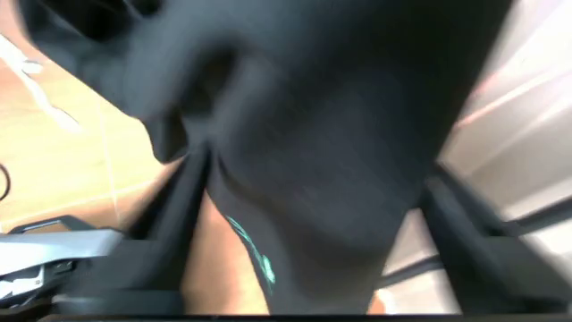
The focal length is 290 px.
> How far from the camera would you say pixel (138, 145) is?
about 1.279 m
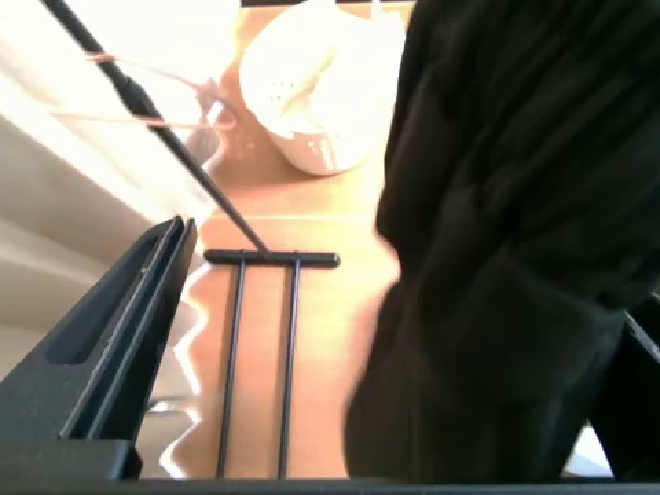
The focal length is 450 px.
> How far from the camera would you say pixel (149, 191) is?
about 1.142 m
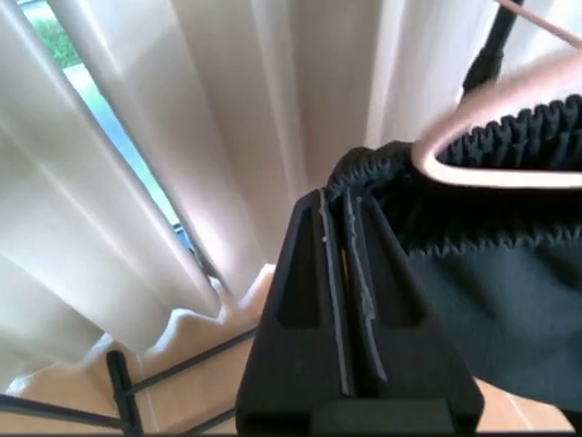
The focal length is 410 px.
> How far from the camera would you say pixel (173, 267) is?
about 0.919 m
